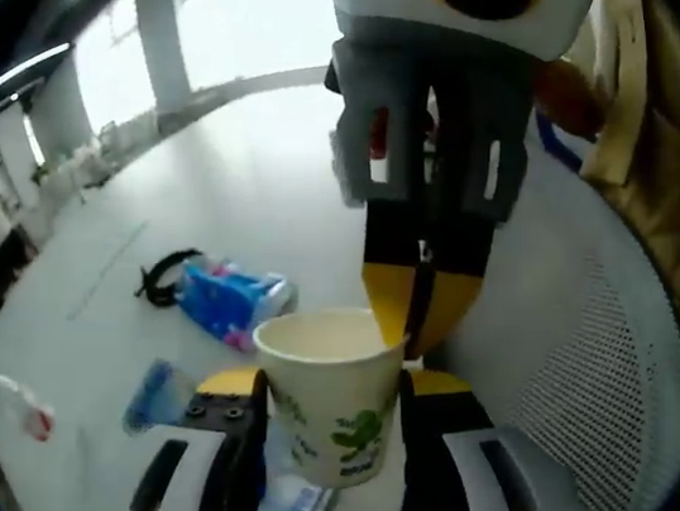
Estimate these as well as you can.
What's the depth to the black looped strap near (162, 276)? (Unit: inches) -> around 13.7 inches
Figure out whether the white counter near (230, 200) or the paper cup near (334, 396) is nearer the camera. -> the paper cup
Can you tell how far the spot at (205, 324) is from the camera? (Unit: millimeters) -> around 271 millimeters
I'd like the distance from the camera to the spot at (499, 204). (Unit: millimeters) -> around 85 millimeters
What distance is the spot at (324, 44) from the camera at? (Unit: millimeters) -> around 1638 millimeters
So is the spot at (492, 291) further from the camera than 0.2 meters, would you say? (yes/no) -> yes
